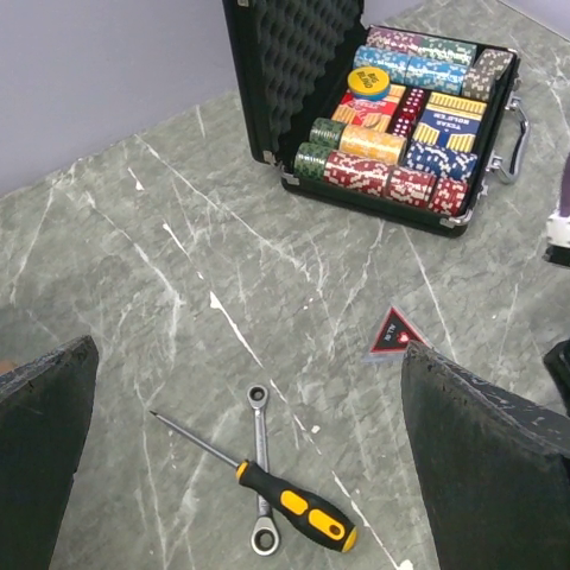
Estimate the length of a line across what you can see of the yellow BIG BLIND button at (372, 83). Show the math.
Real span ≈ 5.1 cm
Endpoints: (348, 83), (390, 83)
Span in the image = 390 - 348 = 42 px
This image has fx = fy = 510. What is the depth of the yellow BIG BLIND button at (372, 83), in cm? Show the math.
Distance = focal length · real span / span in the image = 510 · 5.1 / 42 = 61.9 cm
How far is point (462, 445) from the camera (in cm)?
10.1
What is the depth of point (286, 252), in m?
0.55
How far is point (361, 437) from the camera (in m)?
0.44
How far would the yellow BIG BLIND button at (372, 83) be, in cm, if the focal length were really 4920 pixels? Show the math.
Distance = focal length · real span / span in the image = 4920 · 5.1 / 42 = 597.4 cm
